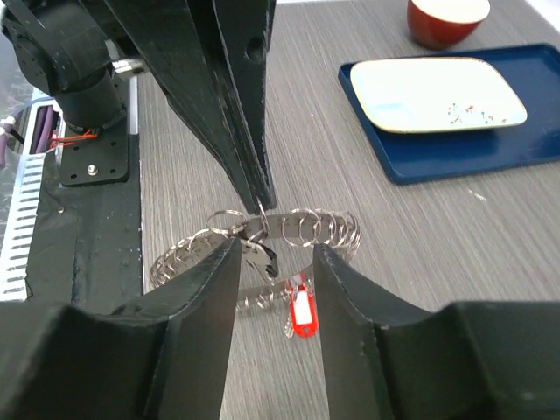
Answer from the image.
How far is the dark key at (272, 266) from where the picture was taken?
Around 19.1 cm.
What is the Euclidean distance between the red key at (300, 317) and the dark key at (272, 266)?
Around 13.0 cm.
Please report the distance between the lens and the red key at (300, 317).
Around 30.2 cm.
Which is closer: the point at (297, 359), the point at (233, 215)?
The point at (297, 359).
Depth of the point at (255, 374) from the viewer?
Around 28.0 cm.
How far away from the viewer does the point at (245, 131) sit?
Around 14.2 cm.
